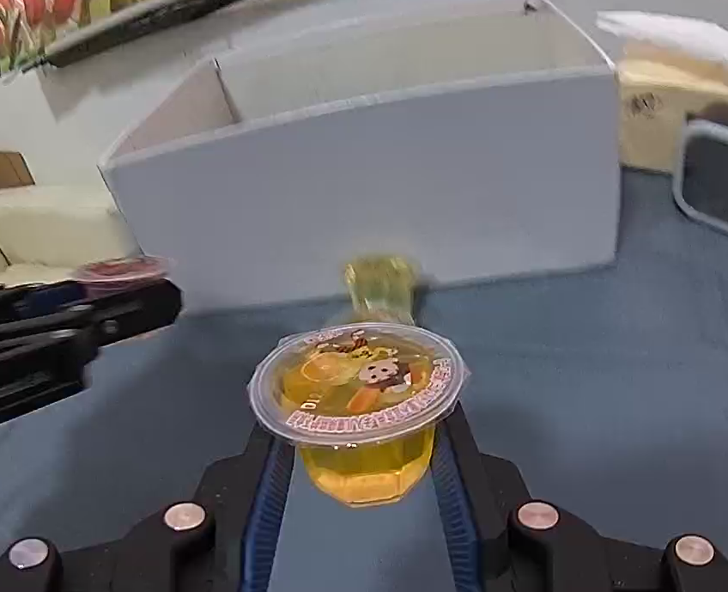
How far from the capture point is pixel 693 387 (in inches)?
8.38

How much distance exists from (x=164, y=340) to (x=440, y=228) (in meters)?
0.191

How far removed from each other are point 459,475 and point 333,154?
7.81 inches

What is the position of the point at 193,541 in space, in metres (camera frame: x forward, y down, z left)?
(0.071, 0.037, 0.025)

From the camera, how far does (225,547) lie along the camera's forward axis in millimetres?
71

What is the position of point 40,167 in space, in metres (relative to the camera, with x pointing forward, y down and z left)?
(0.997, -0.281, 0.722)

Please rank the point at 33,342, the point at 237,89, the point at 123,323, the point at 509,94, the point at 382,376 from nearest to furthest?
the point at 382,376 → the point at 33,342 → the point at 123,323 → the point at 509,94 → the point at 237,89

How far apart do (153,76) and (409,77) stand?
1.602 feet

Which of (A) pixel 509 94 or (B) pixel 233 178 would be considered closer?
(A) pixel 509 94

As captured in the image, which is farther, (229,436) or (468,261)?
(468,261)

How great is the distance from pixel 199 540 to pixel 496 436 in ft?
0.584

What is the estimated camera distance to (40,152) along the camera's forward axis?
0.962 m

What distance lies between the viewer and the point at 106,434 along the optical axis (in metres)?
0.279

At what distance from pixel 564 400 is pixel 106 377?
276mm

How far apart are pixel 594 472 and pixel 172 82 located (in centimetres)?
74.6

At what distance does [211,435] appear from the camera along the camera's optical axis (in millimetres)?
264

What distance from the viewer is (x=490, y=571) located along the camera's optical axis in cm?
6.8

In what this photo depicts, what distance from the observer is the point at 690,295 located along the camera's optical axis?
0.253 metres

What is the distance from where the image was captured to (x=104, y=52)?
711mm

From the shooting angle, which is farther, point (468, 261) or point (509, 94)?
point (468, 261)

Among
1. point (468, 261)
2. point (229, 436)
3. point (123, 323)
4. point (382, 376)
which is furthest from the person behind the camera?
point (468, 261)

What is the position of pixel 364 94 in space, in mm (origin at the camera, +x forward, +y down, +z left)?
(429, -172, -1)

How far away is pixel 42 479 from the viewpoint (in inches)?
10.25
